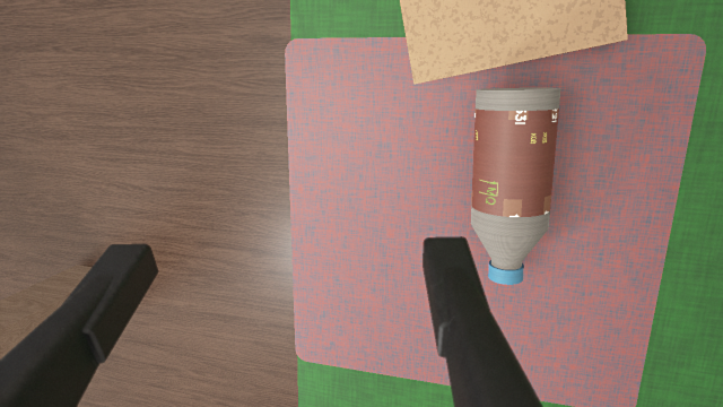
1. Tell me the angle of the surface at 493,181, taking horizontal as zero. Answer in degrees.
about 30 degrees
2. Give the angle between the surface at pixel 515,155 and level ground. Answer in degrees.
about 0 degrees
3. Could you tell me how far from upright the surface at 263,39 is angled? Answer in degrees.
about 90 degrees
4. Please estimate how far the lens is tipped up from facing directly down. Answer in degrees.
about 21 degrees
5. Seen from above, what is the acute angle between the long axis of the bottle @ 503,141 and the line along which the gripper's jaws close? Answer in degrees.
about 90 degrees
